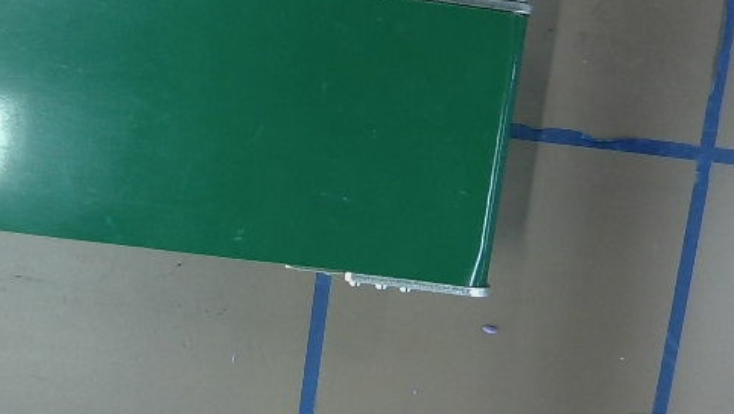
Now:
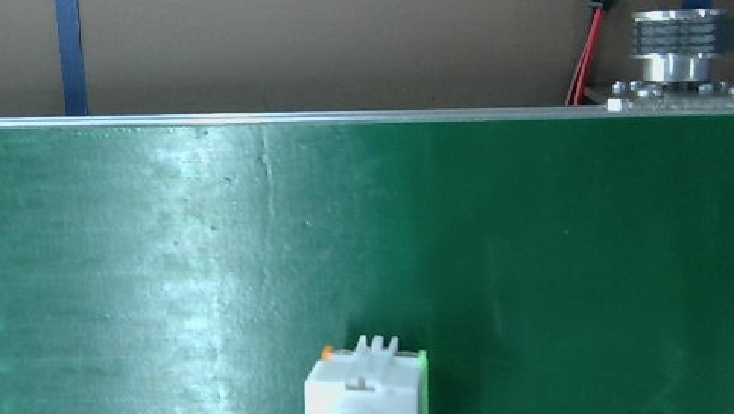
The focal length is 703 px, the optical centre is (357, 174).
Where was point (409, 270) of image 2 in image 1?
[164, 57]
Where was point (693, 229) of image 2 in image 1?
[319, 51]
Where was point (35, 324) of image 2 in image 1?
out of view
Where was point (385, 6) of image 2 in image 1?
out of view
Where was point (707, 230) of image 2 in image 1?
[326, 53]
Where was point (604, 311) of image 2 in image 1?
[270, 92]
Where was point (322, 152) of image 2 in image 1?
out of view
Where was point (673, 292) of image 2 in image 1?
[306, 86]
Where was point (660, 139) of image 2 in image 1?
[307, 0]
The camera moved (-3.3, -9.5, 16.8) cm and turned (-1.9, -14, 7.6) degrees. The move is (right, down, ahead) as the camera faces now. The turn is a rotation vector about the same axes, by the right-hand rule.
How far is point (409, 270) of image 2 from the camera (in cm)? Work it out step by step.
Same point in image 1: (164, 57)
Lens distortion: small
With the camera's turn undone = (164, 57) rotated by (1.9, 14, -7.6) degrees = (325, 52)
Parallax in y = 52 - 270 = -218 px
Pixels from centre = 52 - 174 = -122 px
Depth = (focal length * move down - pixels from centre * move ahead) / parallax = (703 * (-9.5) - (-122) * 16.8) / (-218) = (-6678.5 - (-2049.6)) / (-218) = -4628.9 / (-218) = 21.2 cm
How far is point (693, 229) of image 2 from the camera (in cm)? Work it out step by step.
Same point in image 1: (319, 51)
Lens distortion: small
With the camera's turn undone = (319, 51) rotated by (1.9, 14, -7.6) degrees = (474, 20)
Parallax in x = 474 - 693 = -219 px
Pixels from centre = 474 - 357 = 117 px
Depth = (focal length * move right - pixels from centre * move ahead) / parallax = (703 * (-3.3) - 117 * 16.8) / (-219) = (-2319.9 - 1965.6) / (-219) = -4285.5 / (-219) = 19.6 cm
